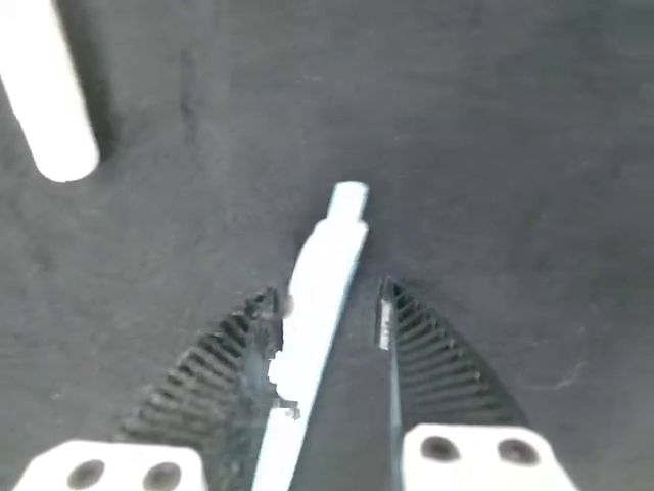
distance from camera to the surface at <161, 361>	0.144 meters
greater camera distance (the surface at <365, 219>, the surface at <487, 456>)	the surface at <365, 219>
range the surface at <365, 219> to the surface at <135, 105>	0.064 meters
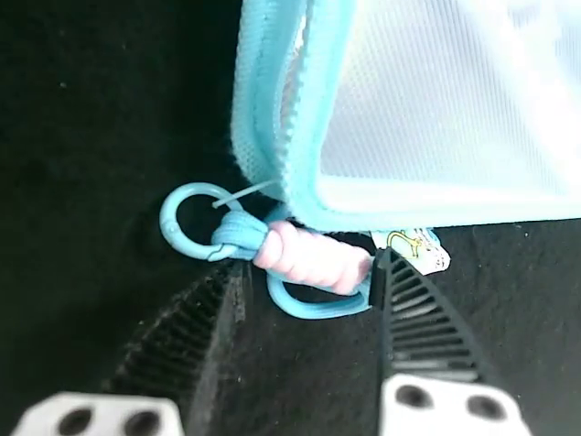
distance from camera to the surface at <527, 294>	0.252 meters
greater camera distance (the surface at <482, 125>, the surface at <227, 234>)	the surface at <482, 125>
range the surface at <227, 234> to the surface at <23, 277>	0.051 meters
